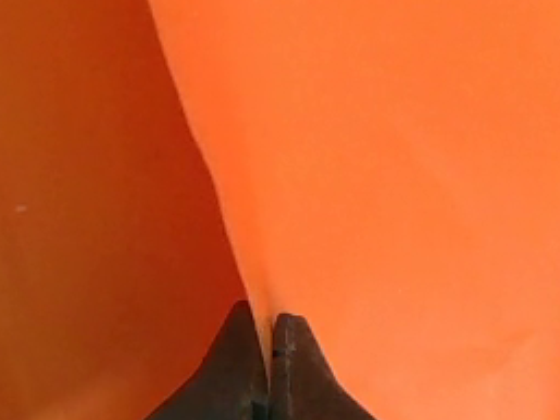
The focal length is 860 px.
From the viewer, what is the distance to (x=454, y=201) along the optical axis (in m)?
0.219

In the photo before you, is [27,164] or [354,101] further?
[354,101]

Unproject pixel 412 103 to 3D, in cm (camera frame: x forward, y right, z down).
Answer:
(20.7, 3.2, -2.6)

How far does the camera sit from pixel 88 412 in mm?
174

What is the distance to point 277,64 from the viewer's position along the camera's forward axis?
0.607 ft

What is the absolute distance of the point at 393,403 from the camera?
20.7cm

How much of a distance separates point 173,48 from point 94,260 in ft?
0.151

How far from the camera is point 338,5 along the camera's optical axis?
191mm

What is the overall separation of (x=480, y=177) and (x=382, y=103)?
0.136 feet

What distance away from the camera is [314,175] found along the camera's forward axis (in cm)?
19.2

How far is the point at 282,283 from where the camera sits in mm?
189

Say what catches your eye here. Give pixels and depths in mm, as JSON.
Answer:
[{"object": "paper", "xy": [404, 22], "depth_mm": 202}]

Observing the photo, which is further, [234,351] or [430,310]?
[430,310]

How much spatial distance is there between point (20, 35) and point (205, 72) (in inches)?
1.50

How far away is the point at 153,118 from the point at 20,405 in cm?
6.4

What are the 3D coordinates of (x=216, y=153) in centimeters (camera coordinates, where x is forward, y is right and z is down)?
(18.1, -1.3, -1.2)

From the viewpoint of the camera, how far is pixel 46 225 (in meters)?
0.168

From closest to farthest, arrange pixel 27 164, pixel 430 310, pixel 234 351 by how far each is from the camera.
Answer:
pixel 234 351 → pixel 27 164 → pixel 430 310
